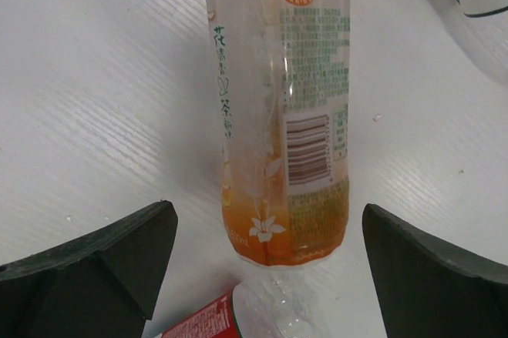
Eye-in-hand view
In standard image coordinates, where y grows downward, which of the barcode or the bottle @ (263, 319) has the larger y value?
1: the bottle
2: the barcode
1
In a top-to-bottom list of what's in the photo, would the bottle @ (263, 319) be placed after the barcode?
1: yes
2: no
1
